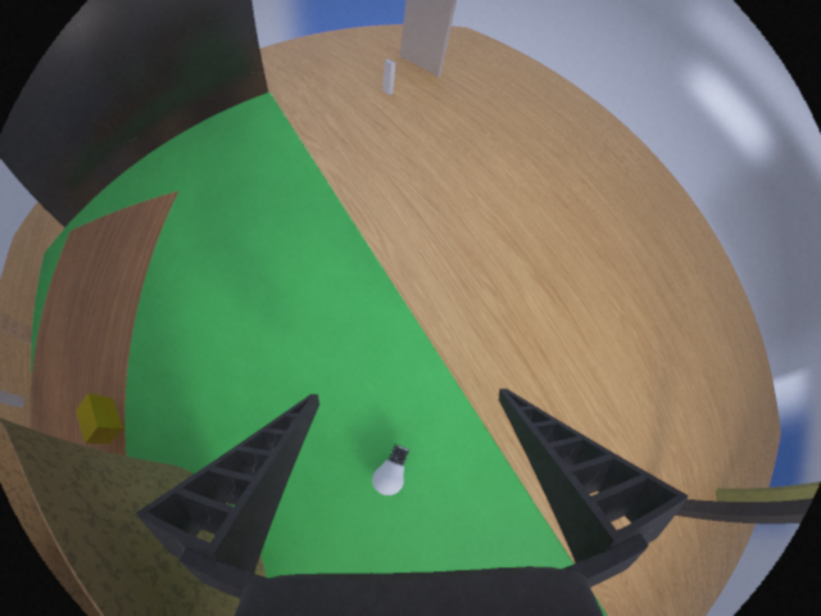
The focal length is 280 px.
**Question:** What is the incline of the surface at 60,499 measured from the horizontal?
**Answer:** about 83 degrees

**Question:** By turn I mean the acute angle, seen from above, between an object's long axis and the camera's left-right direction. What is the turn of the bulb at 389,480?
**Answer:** about 68 degrees

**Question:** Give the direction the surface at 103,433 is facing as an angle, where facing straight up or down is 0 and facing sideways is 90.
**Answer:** about 90 degrees

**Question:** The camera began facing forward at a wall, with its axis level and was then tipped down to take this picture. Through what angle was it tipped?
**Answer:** about 68 degrees

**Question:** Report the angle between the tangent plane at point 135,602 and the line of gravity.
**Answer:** about 7 degrees

